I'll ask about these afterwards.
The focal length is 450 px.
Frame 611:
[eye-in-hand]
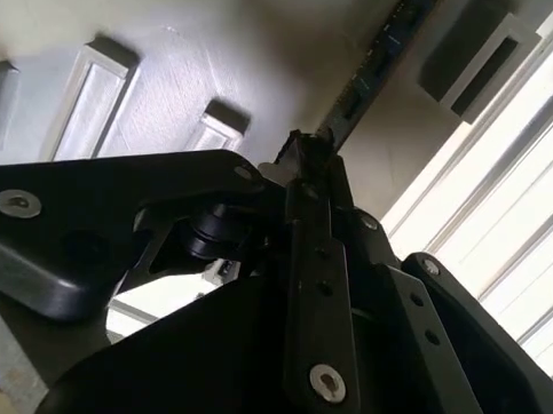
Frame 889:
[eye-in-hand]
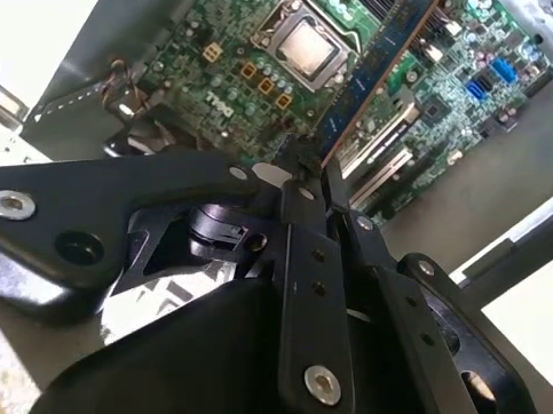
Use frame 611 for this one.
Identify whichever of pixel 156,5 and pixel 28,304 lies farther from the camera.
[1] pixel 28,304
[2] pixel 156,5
[2]
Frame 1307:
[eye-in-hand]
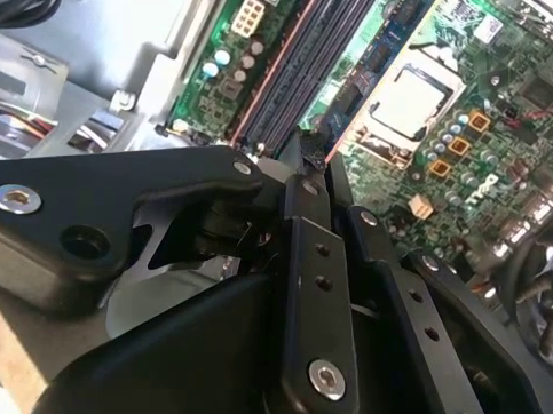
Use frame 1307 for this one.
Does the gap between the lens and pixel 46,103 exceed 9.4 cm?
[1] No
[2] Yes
[2]
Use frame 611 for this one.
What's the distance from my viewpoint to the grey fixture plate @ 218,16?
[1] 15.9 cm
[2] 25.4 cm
[1]
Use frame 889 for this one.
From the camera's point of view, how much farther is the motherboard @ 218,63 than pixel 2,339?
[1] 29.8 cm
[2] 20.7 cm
[1]
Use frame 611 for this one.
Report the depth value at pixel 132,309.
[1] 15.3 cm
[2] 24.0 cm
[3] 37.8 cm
[2]
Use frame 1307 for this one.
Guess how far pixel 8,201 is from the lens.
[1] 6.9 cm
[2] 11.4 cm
[1]
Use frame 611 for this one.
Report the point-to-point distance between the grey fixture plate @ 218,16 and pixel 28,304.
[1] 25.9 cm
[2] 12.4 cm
[2]
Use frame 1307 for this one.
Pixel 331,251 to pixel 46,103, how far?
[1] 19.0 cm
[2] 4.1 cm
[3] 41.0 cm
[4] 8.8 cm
[1]
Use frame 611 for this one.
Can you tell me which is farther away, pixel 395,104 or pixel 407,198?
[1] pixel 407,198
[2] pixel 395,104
[1]
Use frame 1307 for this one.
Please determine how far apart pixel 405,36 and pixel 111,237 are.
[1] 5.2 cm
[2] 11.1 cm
[2]
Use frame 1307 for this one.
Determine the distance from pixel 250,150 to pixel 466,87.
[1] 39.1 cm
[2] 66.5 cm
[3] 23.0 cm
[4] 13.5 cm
[4]
